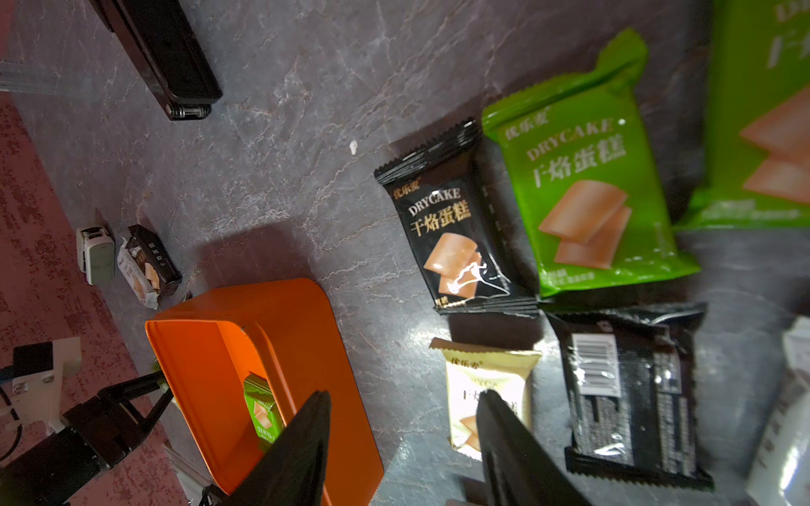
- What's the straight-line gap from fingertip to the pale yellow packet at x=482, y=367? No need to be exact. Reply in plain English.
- From the end effector fingertips to the pale yellow packet at x=482, y=367 it is 7 cm.
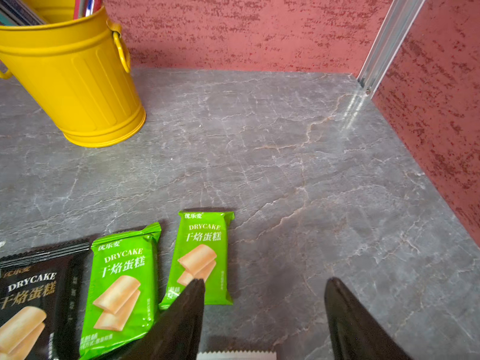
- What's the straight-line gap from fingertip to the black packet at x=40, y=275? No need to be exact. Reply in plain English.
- From the end effector fingertips to the black packet at x=40, y=275 it is 17 cm.
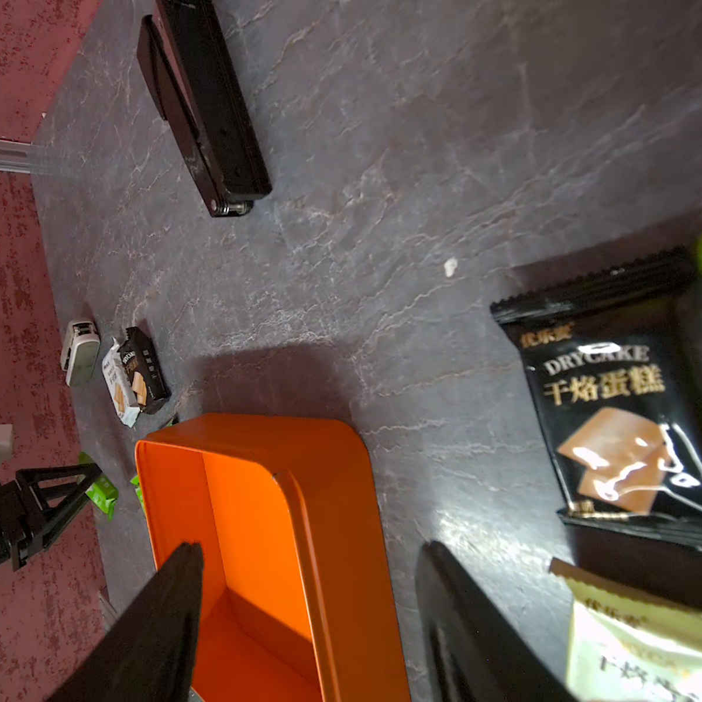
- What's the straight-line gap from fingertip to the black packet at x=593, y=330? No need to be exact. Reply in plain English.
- From the end effector fingertips to the black packet at x=593, y=330 it is 11 cm.
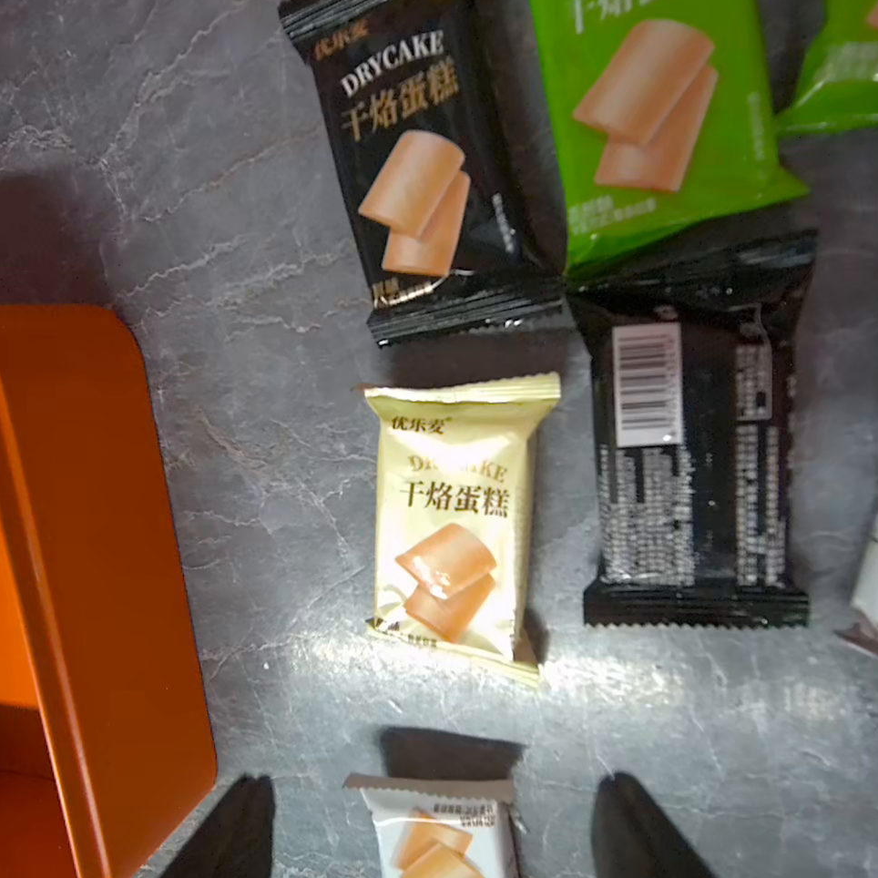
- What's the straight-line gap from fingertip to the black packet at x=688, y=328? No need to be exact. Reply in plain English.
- From the end effector fingertips to the black packet at x=688, y=328 it is 11 cm.
